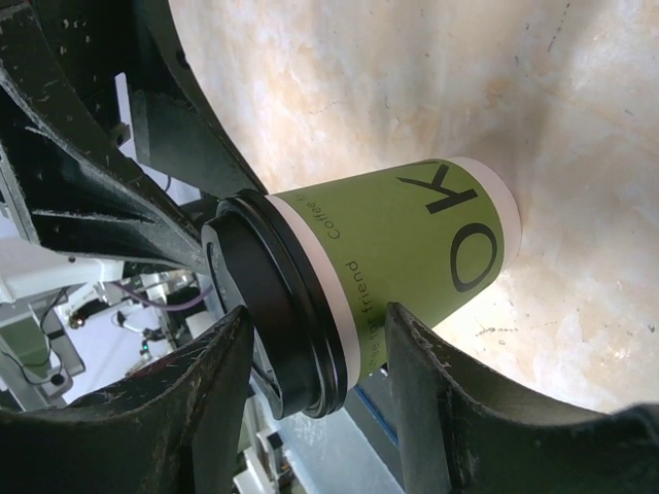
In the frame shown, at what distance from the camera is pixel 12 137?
0.156 meters

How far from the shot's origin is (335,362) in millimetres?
136

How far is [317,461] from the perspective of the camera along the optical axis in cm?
64.7

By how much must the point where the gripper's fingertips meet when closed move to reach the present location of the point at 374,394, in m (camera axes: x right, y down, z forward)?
(0.043, 0.109, 0.243)

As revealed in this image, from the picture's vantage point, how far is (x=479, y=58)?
0.179 meters

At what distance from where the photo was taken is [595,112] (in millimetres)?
147

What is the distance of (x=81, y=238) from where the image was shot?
0.651 ft

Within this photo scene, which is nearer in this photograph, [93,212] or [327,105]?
[93,212]

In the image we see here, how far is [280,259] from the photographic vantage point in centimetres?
13.3

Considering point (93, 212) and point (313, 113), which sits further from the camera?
point (313, 113)

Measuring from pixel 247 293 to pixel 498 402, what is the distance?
8.1 cm

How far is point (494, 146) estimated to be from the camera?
0.188m

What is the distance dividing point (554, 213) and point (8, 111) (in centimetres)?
20.2

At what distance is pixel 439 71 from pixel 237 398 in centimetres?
16.2

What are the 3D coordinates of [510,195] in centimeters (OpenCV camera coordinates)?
(7.6, -2.2, 18.7)

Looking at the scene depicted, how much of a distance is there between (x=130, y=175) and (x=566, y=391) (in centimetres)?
21.0

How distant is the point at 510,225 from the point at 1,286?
444 millimetres

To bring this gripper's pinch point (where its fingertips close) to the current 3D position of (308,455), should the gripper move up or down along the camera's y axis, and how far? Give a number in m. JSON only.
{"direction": "down", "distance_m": 0.301}

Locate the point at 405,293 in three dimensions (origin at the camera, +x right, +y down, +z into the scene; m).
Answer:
(0.026, 0.016, 0.152)

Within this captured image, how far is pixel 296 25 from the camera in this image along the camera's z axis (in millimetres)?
289

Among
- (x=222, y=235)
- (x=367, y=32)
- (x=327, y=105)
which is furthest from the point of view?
(x=327, y=105)

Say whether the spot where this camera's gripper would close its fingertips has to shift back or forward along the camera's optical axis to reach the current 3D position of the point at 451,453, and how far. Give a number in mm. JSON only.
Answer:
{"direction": "back", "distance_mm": 76}

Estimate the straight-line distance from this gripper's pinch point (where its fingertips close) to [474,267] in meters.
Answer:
0.065

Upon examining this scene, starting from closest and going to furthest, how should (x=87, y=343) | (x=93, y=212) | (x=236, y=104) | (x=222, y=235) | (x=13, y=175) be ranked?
1. (x=222, y=235)
2. (x=13, y=175)
3. (x=93, y=212)
4. (x=236, y=104)
5. (x=87, y=343)

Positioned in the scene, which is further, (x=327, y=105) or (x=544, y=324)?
(x=327, y=105)

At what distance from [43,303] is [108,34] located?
0.814m

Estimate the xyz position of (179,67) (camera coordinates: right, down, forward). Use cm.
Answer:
(-6.9, -8.3, 20.5)
